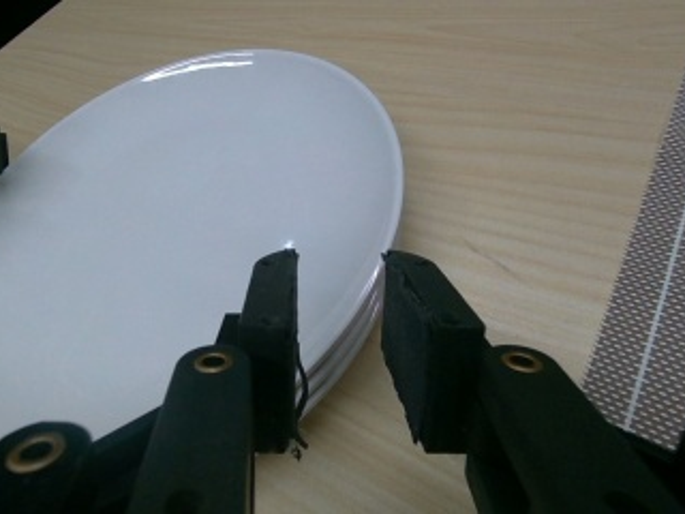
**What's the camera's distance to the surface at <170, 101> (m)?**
~0.230 metres

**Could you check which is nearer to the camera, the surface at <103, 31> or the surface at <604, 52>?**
The surface at <604, 52>

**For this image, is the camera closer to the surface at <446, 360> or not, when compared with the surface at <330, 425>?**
Yep

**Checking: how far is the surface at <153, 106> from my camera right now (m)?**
~0.230 metres

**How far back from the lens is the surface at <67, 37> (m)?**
~0.373 metres

